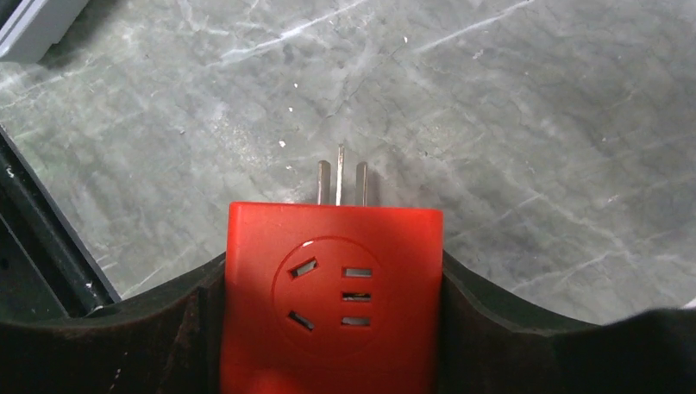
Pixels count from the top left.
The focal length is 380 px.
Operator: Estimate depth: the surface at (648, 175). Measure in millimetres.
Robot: 137 millimetres
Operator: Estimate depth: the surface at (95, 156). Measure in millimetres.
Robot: 189 millimetres
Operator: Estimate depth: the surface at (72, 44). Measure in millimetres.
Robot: 188 millimetres
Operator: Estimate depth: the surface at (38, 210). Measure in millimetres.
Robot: 196 millimetres
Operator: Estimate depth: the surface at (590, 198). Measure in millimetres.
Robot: 142 millimetres
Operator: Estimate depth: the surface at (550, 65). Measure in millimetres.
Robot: 142 millimetres
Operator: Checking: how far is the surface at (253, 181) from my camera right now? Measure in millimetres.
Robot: 171 millimetres
